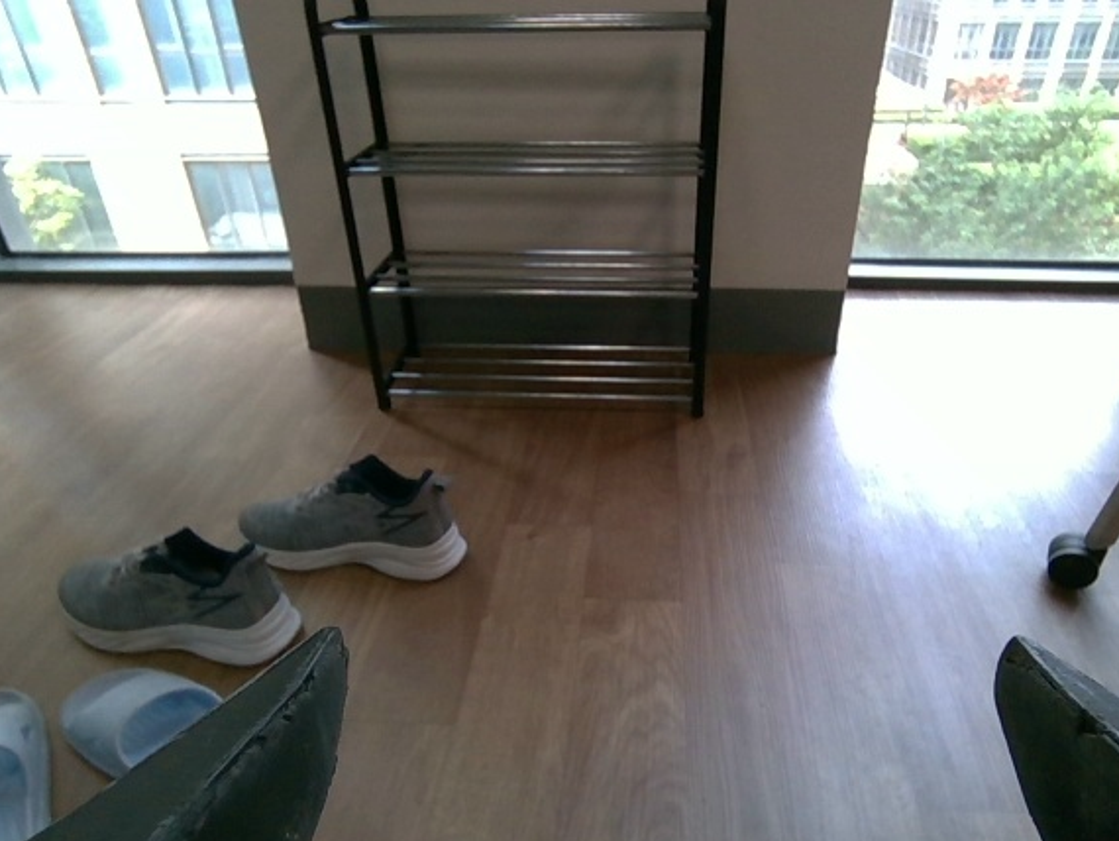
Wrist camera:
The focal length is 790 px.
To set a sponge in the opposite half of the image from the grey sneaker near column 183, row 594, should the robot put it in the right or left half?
right
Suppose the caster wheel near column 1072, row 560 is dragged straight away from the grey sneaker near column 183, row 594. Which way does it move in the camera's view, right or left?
right
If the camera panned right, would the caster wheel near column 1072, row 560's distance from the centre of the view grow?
no
